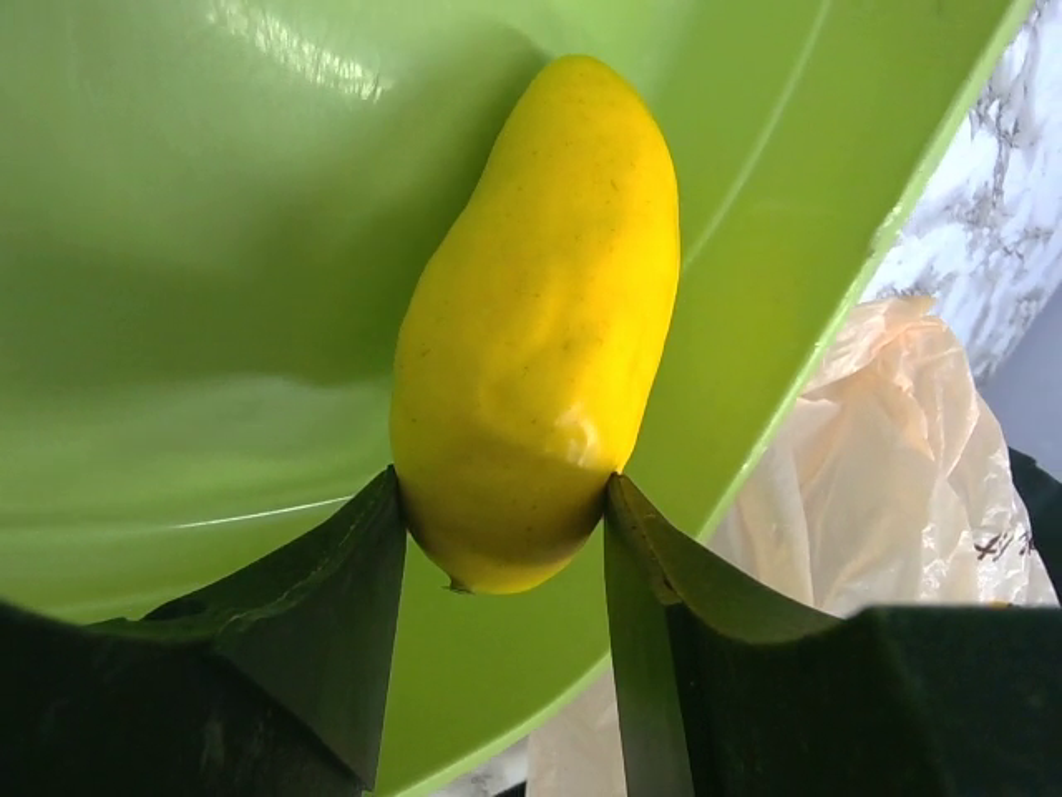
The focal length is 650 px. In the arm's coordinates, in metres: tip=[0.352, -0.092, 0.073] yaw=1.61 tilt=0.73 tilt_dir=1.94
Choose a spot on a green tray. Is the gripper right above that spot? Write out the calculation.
Green tray: at (199, 249)
Going straight down, the gripper lands at: (507, 488)
Error right in the image ≈ -0.036 m
Error up in the image ≈ 0.050 m
Image right, in the arm's axes = (cos(yaw), sin(yaw)) = (cos(1.61), sin(1.61)) = (-0.039, 0.999)
Image up, in the arm's axes = (-sin(yaw), cos(yaw)) = (-0.999, -0.039)
Move = error right · image right + error up · image up = -0.036 · (-0.039, 0.999) + 0.050 · (-0.999, -0.039) = (-0.049, -0.038) m
Target = tip + move = (0.352, -0.092) + (-0.049, -0.038) = (0.303, -0.130) m
Distance to move = √((-0.049)² + (-0.038)²) = 0.062 m
Lined up (within 0.02 m)? 0.062 ≥ 0.02, so no
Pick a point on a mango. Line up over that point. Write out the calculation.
Mango: at (541, 316)
Going straight down, the gripper lands at: (507, 488)
Error right in the image ≈ 0.006 m
Error up in the image ≈ 0.045 m
Image right, in the arm's axes = (cos(yaw), sin(yaw)) = (cos(1.61), sin(1.61)) = (-0.039, 0.999)
Image up, in the arm's axes = (-sin(yaw), cos(yaw)) = (-0.999, -0.039)
Move = error right · image right + error up · image up = 0.006 · (-0.039, 0.999) + 0.045 · (-0.999, -0.039) = (-0.045, 0.004) m
Target = tip + move = (0.352, -0.092) + (-0.045, 0.004) = (0.307, -0.088) m
Distance to move = √((-0.045)² + 0.004²) = 0.045 m
Lined up before the move (within 0.02 m)? 0.045 ≥ 0.02, so no
